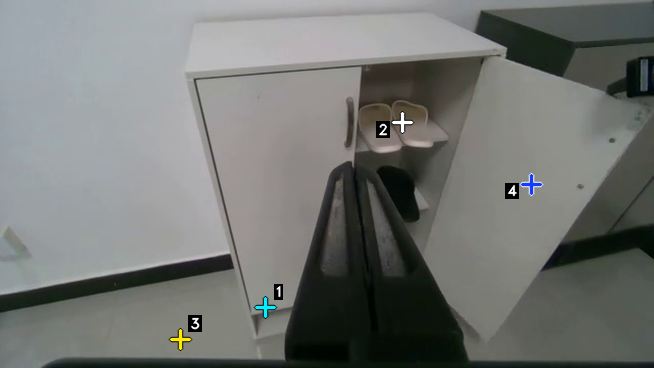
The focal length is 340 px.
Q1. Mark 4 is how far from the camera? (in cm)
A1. About 59.2cm

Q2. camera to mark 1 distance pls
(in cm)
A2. About 81.7cm

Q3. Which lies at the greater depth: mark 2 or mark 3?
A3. Mark 3

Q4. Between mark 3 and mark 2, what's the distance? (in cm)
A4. About 83.0cm

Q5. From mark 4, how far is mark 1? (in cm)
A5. About 63.4cm

